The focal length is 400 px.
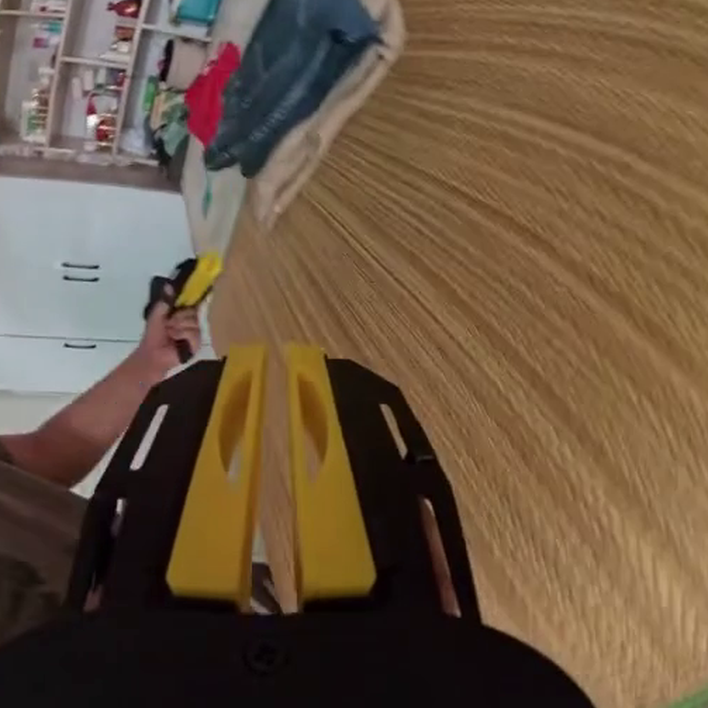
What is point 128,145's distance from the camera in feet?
6.099

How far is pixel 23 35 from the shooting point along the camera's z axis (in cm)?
122.4

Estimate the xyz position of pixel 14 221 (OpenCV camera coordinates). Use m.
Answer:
(-1.598, -0.652, 1.418)

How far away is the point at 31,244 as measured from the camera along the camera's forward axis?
1.531m

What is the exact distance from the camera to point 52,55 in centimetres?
138.5

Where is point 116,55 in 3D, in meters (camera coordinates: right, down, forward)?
(-1.156, -1.565, 1.494)

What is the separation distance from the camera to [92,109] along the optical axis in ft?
5.451

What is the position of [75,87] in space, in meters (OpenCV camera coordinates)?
(-1.437, -1.464, 1.540)

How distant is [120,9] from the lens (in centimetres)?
133.9

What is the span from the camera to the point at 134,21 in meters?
1.412

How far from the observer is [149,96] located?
1735mm

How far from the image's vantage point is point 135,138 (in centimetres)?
185.6
